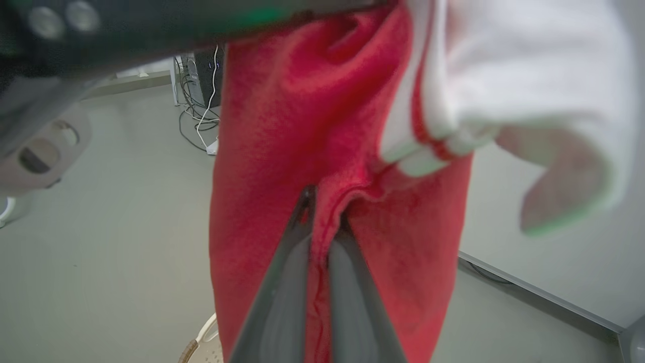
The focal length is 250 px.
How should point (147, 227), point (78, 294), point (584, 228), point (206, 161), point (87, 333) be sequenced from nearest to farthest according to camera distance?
point (584, 228), point (87, 333), point (78, 294), point (147, 227), point (206, 161)

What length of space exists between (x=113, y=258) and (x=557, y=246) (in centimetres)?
107.2

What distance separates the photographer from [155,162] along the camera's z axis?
1.084m

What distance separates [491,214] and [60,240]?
111.5 centimetres

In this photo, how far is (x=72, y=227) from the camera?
2.282 ft

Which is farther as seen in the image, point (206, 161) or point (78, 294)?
point (206, 161)

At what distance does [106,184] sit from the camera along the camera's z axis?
878 mm

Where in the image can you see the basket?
[199, 348]

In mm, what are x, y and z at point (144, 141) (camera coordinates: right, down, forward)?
(-865, -184, 1198)

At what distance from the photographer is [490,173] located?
510mm

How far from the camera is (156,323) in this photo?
0.527 meters

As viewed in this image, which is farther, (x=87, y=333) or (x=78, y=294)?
(x=78, y=294)

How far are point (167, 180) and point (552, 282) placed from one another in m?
1.235

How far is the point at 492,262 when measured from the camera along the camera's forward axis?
1.927 ft

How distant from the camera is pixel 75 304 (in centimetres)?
53.7

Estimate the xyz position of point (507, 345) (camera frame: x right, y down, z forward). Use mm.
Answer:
(408, 362, 513)

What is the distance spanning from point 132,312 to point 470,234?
2.663ft

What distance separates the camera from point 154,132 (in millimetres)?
1299
